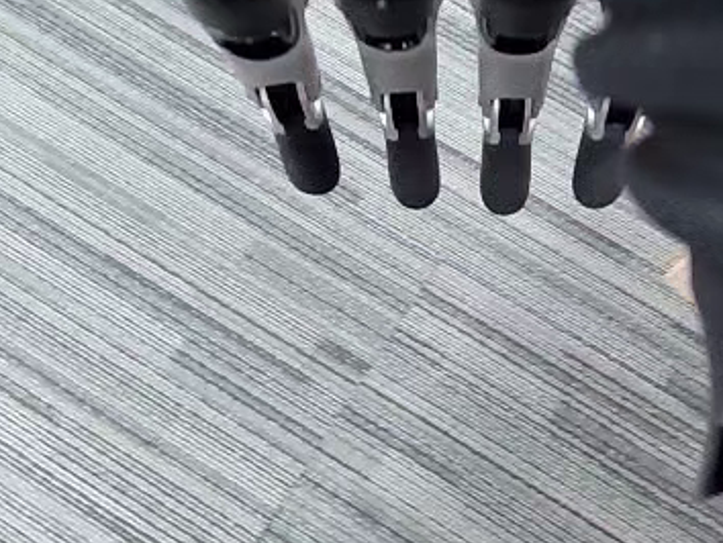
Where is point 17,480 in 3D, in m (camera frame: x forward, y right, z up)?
(0.510, -0.248, -0.157)

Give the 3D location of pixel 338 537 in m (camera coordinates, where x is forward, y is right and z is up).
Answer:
(0.470, -0.016, -0.202)

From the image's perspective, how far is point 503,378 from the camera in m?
0.497

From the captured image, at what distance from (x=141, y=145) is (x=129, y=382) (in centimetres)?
20.9

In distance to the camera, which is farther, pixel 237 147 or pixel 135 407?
pixel 237 147

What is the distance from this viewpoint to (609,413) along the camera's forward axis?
47.7cm

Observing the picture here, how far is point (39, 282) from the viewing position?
565 millimetres

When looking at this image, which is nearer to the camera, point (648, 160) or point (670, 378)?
point (648, 160)

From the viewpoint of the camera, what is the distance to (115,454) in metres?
0.509

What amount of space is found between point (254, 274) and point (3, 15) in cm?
34.4

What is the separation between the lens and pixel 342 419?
50.0 cm

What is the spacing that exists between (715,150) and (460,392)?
0.464m

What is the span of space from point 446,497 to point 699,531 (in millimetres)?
204

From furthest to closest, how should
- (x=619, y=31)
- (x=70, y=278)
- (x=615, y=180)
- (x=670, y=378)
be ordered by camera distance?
(x=70, y=278), (x=670, y=378), (x=615, y=180), (x=619, y=31)

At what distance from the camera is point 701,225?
0.052m

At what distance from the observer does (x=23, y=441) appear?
519 mm

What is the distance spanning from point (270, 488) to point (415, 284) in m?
0.199

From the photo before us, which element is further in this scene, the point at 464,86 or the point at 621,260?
the point at 464,86

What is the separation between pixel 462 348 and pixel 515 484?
119 millimetres

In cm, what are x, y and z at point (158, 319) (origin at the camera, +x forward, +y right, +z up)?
(54.4, -15.9, -4.0)

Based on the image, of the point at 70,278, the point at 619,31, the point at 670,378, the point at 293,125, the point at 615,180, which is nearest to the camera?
the point at 619,31

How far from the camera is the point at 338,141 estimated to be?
58.8cm

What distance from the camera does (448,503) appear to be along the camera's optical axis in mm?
469
